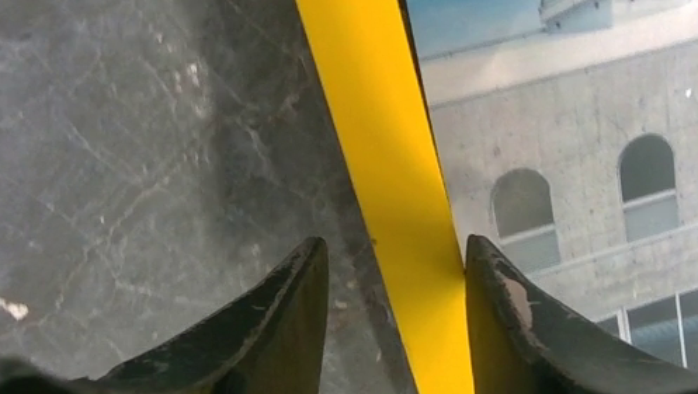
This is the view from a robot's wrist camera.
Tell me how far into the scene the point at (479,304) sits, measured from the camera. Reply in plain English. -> The point at (479,304) sits 112 millimetres from the camera.
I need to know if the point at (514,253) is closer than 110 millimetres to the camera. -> no
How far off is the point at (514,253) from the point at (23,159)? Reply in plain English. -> The straight-line distance between the point at (23,159) and the point at (514,253) is 129 millimetres.
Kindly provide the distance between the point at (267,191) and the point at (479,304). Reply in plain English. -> A string stretched from the point at (267,191) to the point at (479,304) would measure 71 millimetres.
